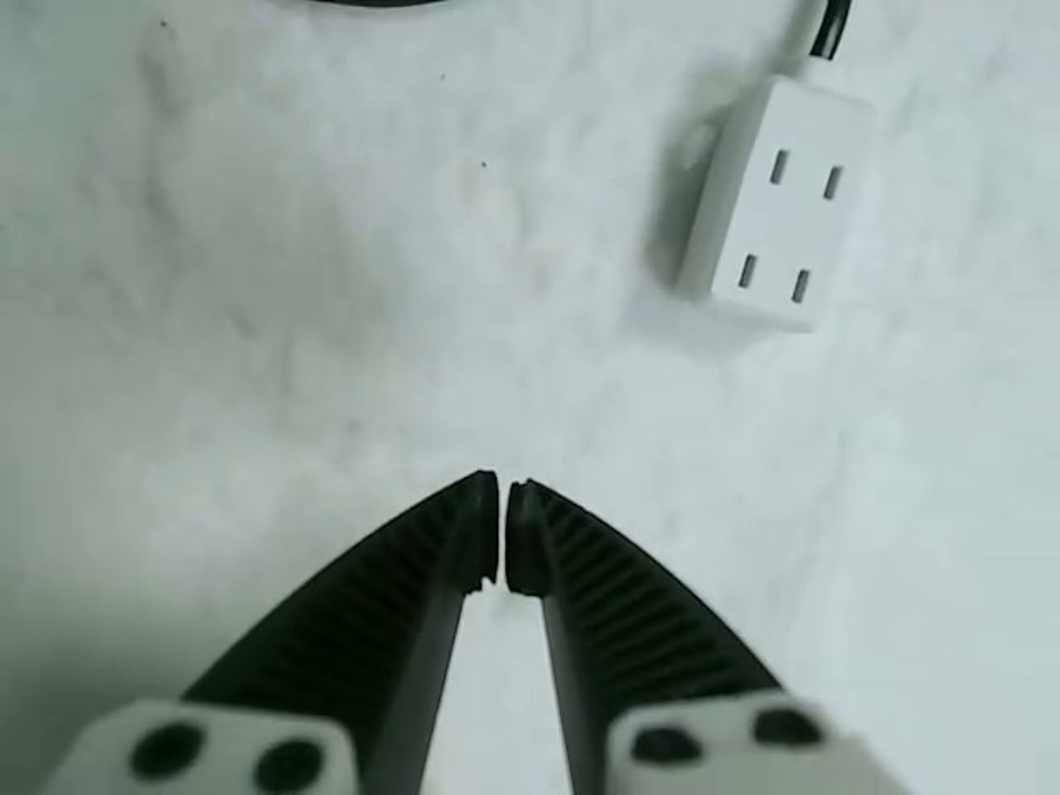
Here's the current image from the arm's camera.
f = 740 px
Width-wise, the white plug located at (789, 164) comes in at 31 millimetres.
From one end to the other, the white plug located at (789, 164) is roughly 61 millimetres.
